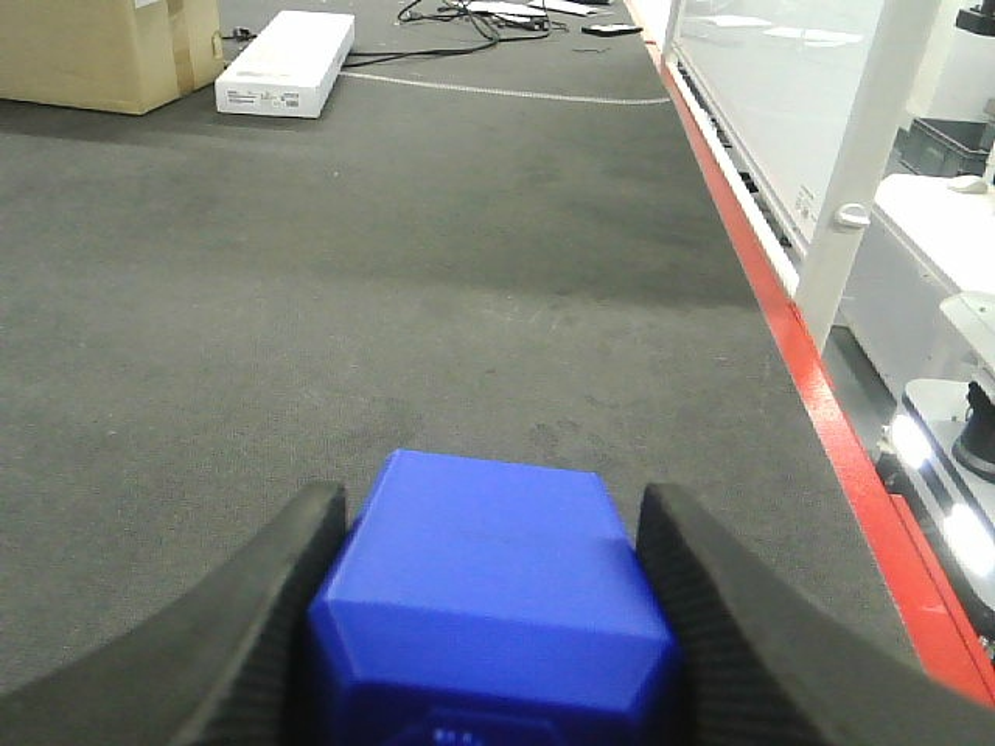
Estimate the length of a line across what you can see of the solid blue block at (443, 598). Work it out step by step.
Actual span ≈ 4.2 cm
Opposite edges: (316, 598), (652, 598)
Apparent span = 652 - 316 = 336 px
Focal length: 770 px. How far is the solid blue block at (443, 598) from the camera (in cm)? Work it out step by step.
Depth = focal length * actual span / apparent span = 770 * 4.2 / 336 = 9.6 cm
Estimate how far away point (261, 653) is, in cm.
7.9
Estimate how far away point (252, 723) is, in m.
0.075
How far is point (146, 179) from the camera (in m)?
0.852
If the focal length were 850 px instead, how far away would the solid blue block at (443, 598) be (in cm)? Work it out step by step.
Depth = focal length * actual span / apparent span = 850 * 4.2 / 336 = 10.6 cm
